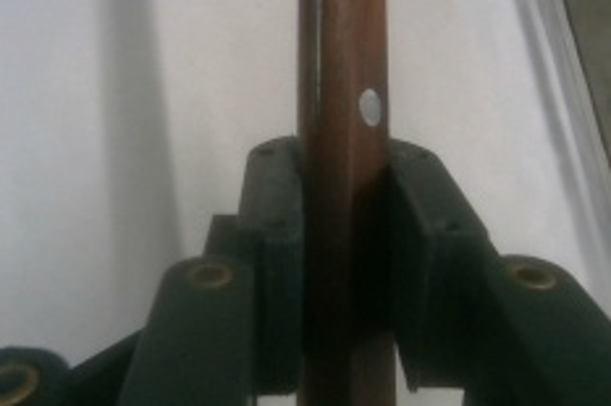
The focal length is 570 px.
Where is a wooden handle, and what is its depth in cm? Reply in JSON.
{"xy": [347, 388], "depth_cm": 7.1}
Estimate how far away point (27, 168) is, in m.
0.121
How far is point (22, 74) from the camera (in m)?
0.126
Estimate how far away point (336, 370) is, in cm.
7.1
